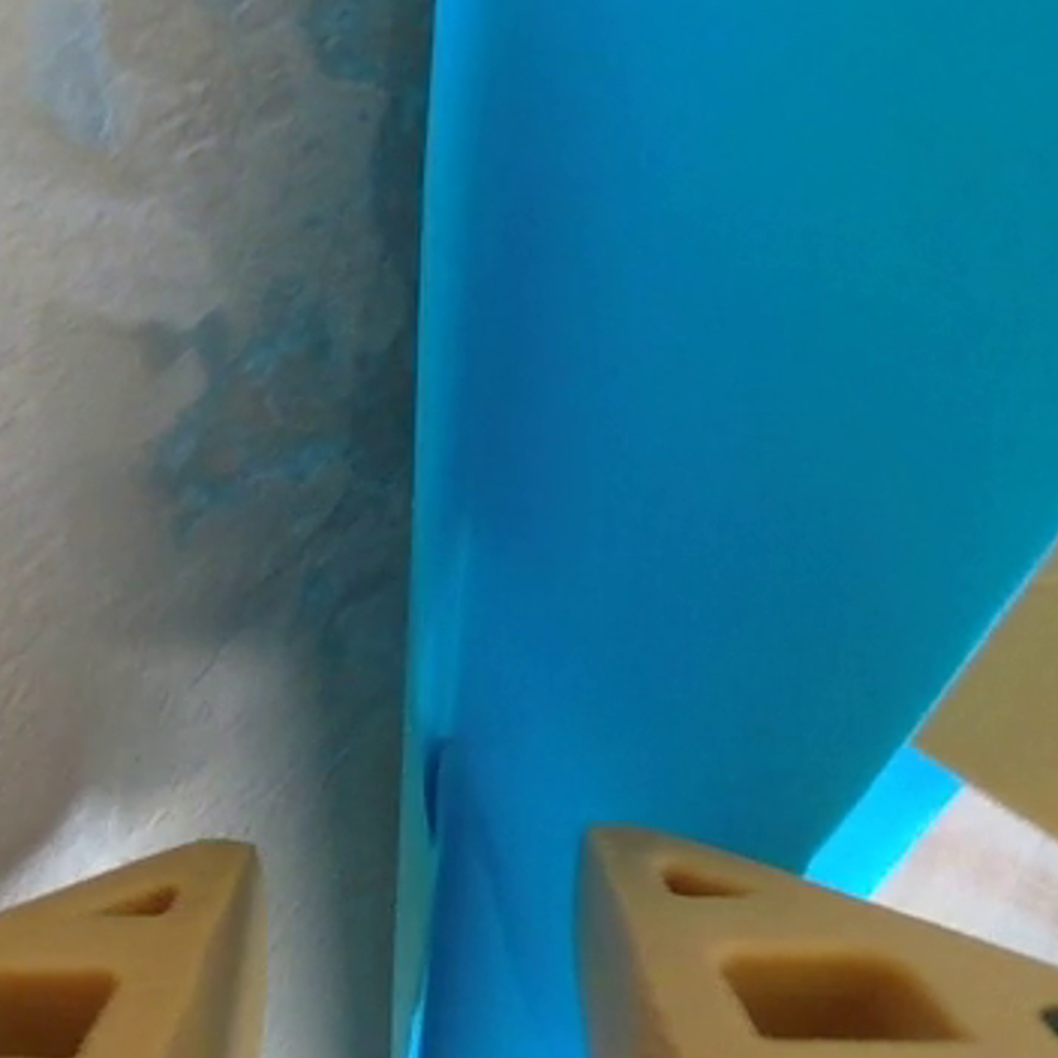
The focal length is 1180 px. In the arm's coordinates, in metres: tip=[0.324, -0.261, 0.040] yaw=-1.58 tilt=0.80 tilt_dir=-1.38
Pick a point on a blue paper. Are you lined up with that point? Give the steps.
Blue paper: pixel (876, 121)
Spot straight below the gripper: (231, 764)
Error right in the picture: about 0.022 m
Error up in the picture: about 0.059 m
Picture right, in the arm's axes = (cos(yaw), sin(yaw)) = (cos(-1.58), sin(-1.58)) = (-0.009, -1.000)
Picture up, in the arm's axes = (-sin(yaw), cos(yaw)) = (1.000, -0.009)
Move = error right * picture right + error up * picture up = 0.022 * (-0.009, -1.000) + 0.059 * (1.000, -0.009) = (0.059, -0.023) m
New position = tip + move = (0.324, -0.261) + (0.059, -0.023) = (0.383, -0.284) m
Distance to move = sqrt(0.059^2 + (-0.023)^2) = 0.063 m
Lined up (within 0.02 m)? 0.063 >= 0.02, so no
